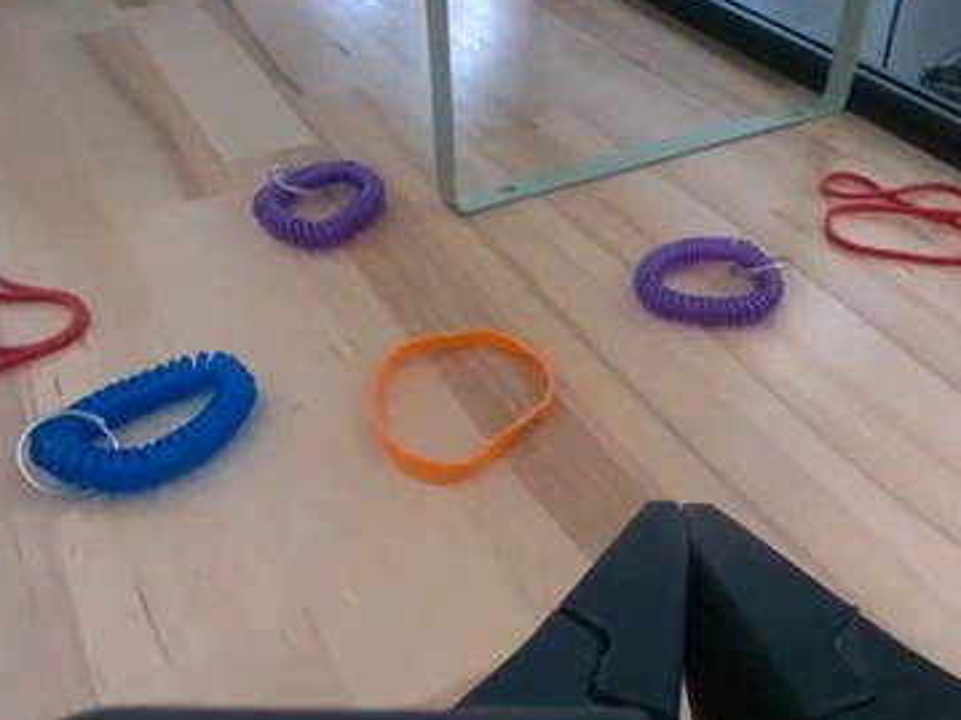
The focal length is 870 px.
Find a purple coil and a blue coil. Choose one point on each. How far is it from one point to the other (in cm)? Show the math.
Purple coil: pixel (705, 311), depth ~ 30.1 cm
Blue coil: pixel (97, 467), depth ~ 22.5 cm
Offset across the image ~ 17.3 cm
Depth offset = 30.1 - 22.5 = 7.6 cm
Straight-line distance = sqrt(offset across the image**2 + depth offset**2) = sqrt(17.3**2 + 7.6**2) = 18.9 cm
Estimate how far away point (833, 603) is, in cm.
7.6
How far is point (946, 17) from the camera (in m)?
3.094
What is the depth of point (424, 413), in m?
0.261
